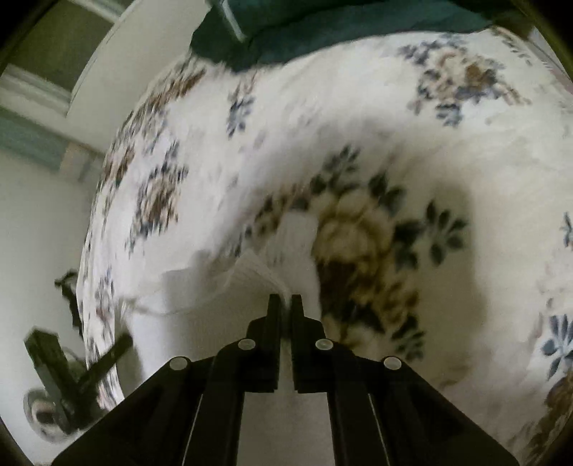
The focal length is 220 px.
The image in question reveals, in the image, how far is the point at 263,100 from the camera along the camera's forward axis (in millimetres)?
253

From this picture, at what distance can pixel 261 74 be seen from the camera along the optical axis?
268 mm

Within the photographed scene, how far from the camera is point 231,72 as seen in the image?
31.3 cm

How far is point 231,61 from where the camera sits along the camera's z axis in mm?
308

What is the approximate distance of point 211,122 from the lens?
0.985 ft

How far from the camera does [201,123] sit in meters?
0.314

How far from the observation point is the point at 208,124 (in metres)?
0.301

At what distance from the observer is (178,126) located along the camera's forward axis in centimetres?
35.6

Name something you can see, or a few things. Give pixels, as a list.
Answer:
- black stand (60, 362)
